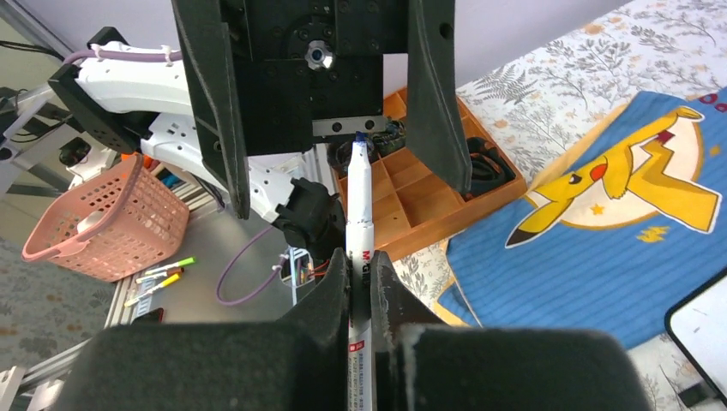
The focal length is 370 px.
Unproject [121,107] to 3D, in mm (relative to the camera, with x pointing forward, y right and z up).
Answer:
(413, -276, 115)

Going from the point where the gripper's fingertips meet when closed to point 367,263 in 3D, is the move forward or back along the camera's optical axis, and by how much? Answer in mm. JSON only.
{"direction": "back", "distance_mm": 23}

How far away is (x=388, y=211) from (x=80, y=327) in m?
2.071

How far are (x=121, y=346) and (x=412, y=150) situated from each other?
0.602 ft

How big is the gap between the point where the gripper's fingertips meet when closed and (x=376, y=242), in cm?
45.6

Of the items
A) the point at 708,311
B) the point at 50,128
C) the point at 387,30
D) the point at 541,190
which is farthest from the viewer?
the point at 50,128

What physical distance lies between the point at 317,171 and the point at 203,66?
631 millimetres

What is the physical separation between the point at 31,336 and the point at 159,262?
57.26 inches

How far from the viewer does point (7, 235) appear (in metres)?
1.947

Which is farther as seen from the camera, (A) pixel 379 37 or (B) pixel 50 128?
(B) pixel 50 128

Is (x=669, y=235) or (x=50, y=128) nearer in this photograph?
(x=669, y=235)

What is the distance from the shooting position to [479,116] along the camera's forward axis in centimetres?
68.1

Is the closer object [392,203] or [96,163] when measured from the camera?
[392,203]

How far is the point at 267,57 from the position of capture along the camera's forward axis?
197 millimetres

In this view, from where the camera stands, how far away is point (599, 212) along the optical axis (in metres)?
0.471

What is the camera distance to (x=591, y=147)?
0.518 meters

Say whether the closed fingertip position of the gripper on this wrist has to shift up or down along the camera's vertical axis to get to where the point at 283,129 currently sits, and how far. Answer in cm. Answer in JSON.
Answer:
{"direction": "up", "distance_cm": 6.3}

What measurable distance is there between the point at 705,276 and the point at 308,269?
523 millimetres

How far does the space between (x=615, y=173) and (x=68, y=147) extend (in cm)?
147.8

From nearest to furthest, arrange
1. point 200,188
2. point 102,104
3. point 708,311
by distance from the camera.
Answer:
1. point 708,311
2. point 102,104
3. point 200,188

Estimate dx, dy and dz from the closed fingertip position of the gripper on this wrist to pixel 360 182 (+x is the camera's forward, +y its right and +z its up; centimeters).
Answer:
(-2.2, -0.1, 2.8)

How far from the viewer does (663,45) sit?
60.1 cm

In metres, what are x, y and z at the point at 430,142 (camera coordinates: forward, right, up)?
(0.179, 0.031, 0.032)

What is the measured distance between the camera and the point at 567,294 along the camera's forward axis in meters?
0.429

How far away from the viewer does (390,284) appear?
103 mm

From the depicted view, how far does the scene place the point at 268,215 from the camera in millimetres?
519

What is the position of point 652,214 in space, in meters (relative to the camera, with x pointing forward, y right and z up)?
(0.444, 0.346, -0.006)
